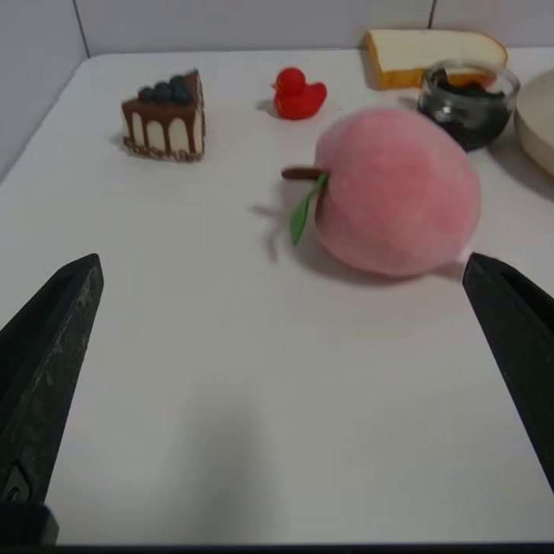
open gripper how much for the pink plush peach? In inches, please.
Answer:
4.0 inches
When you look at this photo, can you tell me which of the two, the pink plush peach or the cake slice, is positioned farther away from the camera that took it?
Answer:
the cake slice
